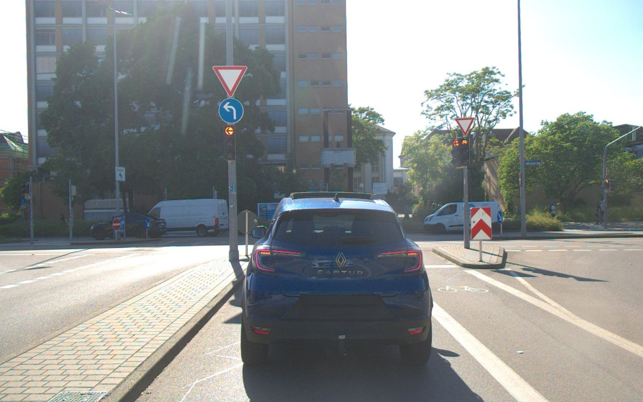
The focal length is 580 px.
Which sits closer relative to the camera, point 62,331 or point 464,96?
point 62,331

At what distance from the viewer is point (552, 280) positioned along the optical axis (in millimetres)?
11250

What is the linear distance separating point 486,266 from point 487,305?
524 centimetres

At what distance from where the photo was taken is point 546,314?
7.99m

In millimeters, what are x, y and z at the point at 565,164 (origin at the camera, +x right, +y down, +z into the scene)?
(18480, -2668, 43515)

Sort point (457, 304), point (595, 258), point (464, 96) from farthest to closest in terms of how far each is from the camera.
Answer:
point (464, 96) > point (595, 258) > point (457, 304)

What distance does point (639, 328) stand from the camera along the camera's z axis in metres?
7.10

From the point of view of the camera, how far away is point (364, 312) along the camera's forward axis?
497 centimetres

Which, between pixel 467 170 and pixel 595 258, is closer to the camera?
pixel 595 258

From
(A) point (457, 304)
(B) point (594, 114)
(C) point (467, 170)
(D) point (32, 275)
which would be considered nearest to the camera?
(A) point (457, 304)

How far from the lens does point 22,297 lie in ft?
33.5

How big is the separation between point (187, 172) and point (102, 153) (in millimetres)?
7107

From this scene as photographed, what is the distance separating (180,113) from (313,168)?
31.4 meters

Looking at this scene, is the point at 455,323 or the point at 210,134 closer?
the point at 455,323

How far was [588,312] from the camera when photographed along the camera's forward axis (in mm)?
8111

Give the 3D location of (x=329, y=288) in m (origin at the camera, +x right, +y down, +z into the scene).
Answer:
(0.07, 0.71, 4.92)

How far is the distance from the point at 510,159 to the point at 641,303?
39402mm

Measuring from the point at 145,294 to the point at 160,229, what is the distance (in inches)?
1129

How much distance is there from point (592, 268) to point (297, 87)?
228 feet

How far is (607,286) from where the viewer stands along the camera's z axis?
1050cm

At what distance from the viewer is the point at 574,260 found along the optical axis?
1482 centimetres

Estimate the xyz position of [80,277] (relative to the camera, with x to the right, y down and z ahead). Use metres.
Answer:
(-5.24, 1.60, 12.73)

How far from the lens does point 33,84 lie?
78729 millimetres
